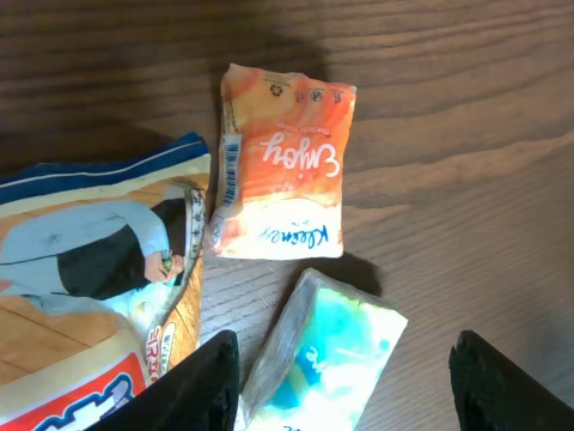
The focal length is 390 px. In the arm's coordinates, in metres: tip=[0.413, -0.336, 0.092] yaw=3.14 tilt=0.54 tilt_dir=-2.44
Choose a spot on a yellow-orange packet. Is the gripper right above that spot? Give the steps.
Yellow-orange packet: at (287, 111)
Spot straight below the gripper: (255, 266)
Error right in the image ≈ 0.005 m
Error up in the image ≈ 0.066 m
Image right, in the arm's axes = (cos(yaw), sin(yaw)) = (cos(3.14), sin(3.14)) = (-1.000, 0.002)
Image up, in the arm's axes = (-sin(yaw), cos(yaw)) = (-0.002, -1.000)
Move = error right × image right + error up × image up = 0.005 × (-1.000, 0.002) + 0.066 × (-0.002, -1.000) = (-0.005, -0.066) m
Goal = tip + move = (0.413, -0.336) + (-0.005, -0.066) = (0.408, -0.402) m
Distance to move = √((-0.005)² + (-0.066)²) = 0.066 m
Lined up (within 0.02 m)? 0.066 ≥ 0.02, so no
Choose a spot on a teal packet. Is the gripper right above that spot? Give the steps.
Teal packet: at (317, 371)
Spot straight below the gripper: (255, 266)
Error right in the image ≈ 0.018 m
Error up in the image ≈ -0.039 m
Image right, in the arm's axes = (cos(yaw), sin(yaw)) = (cos(3.14), sin(3.14)) = (-1.000, 0.002)
Image up, in the arm's axes = (-sin(yaw), cos(yaw)) = (-0.002, -1.000)
Move = error right × image right + error up × image up = 0.018 × (-1.000, 0.002) + (-0.039) × (-0.002, -1.000) = (-0.018, 0.039) m
Goal = tip + move = (0.413, -0.336) + (-0.018, 0.039) = (0.395, -0.297) m
Distance to move = √((-0.018)² + 0.039²) = 0.043 m
Lined up (within 0.02 m)? 0.043 ≥ 0.02, so no
